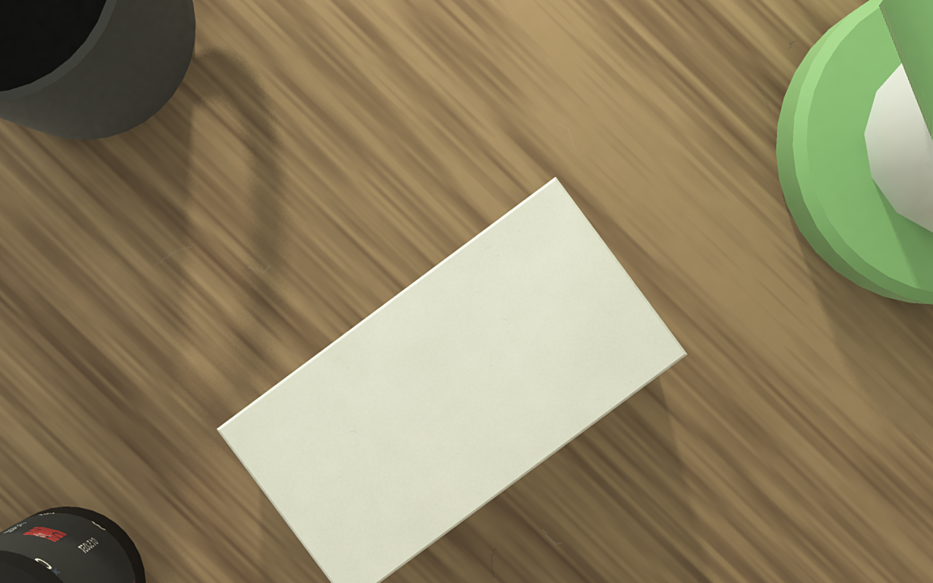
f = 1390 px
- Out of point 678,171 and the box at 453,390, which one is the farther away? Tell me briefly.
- Point 678,171 is further away.
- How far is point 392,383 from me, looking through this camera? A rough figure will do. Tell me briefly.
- 44 cm.
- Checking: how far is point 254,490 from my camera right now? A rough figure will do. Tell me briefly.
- I'd estimate 53 cm.
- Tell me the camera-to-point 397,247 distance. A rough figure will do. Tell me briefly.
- Point 397,247 sits about 53 cm away.
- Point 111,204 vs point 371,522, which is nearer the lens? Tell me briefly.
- Point 371,522, I think.
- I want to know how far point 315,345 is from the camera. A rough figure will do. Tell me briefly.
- Estimated at 53 cm.
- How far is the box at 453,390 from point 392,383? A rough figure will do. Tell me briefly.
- It's about 2 cm.
